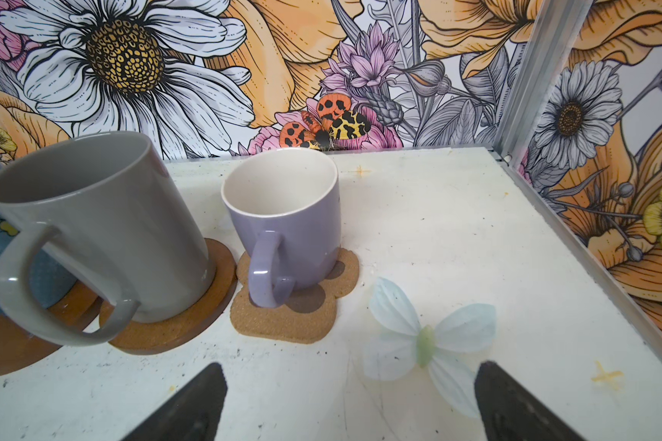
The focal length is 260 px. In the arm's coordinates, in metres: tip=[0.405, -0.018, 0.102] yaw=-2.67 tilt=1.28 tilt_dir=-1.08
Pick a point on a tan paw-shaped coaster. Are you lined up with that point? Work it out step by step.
Tan paw-shaped coaster: at (300, 322)
Going straight down, the gripper lands at: (354, 437)
Offset right in the image ≈ -0.042 m
Offset up in the image ≈ 0.070 m
Image right, in the arm's axes = (cos(yaw), sin(yaw)) = (cos(-2.67), sin(-2.67)) = (-0.891, -0.454)
Image up, in the arm's axes = (-sin(yaw), cos(yaw)) = (0.454, -0.891)
Move = offset right × image right + offset up × image up = -0.042 × (-0.891, -0.454) + 0.070 × (0.454, -0.891) = (0.069, -0.043) m
Goal = tip + move = (0.405, -0.018) + (0.069, -0.043) = (0.474, -0.061) m
Length of the move = √(0.069² + (-0.043)²) = 0.081 m
Lined up (within 0.02 m)? 0.081 ≥ 0.02, so no
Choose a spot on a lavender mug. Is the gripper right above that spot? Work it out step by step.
Lavender mug: at (279, 192)
Going straight down, the gripper lands at: (354, 437)
Offset right in the image ≈ -0.065 m
Offset up in the image ≈ 0.163 m
Image right, in the arm's axes = (cos(yaw), sin(yaw)) = (cos(-2.67), sin(-2.67)) = (-0.891, -0.454)
Image up, in the arm's axes = (-sin(yaw), cos(yaw)) = (0.454, -0.891)
Move = offset right × image right + offset up × image up = -0.065 × (-0.891, -0.454) + 0.163 × (0.454, -0.891) = (0.132, -0.116) m
Goal = tip + move = (0.405, -0.018) + (0.132, -0.116) = (0.537, -0.134) m
Length of the move = √(0.132² + (-0.116)²) = 0.176 m
Lined up (within 0.02 m)? 0.176 ≥ 0.02, so no
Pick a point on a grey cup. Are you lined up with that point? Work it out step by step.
Grey cup: at (88, 196)
Going straight down, the gripper lands at: (354, 437)
Offset right in the image ≈ -0.132 m
Offset up in the image ≈ 0.075 m
Image right, in the arm's axes = (cos(yaw), sin(yaw)) = (cos(-2.67), sin(-2.67)) = (-0.891, -0.454)
Image up, in the arm's axes = (-sin(yaw), cos(yaw)) = (0.454, -0.891)
Move = offset right × image right + offset up × image up = -0.132 × (-0.891, -0.454) + 0.075 × (0.454, -0.891) = (0.152, -0.007) m
Goal = tip + move = (0.405, -0.018) + (0.152, -0.007) = (0.557, -0.025) m
Length of the move = √(0.152² + (-0.007)²) = 0.152 m
Lined up (within 0.02 m)? 0.152 ≥ 0.02, so no
